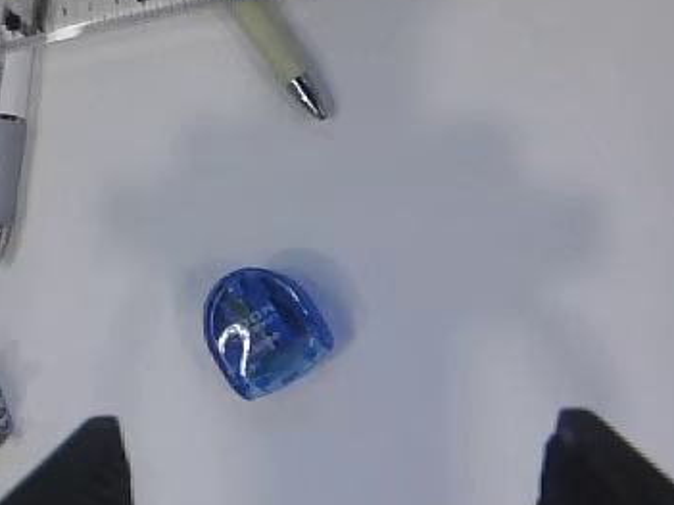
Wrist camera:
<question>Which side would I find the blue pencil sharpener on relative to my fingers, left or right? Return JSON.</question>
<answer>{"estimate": "left"}</answer>
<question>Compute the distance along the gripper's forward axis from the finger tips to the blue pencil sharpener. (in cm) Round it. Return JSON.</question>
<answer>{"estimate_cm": 17}</answer>
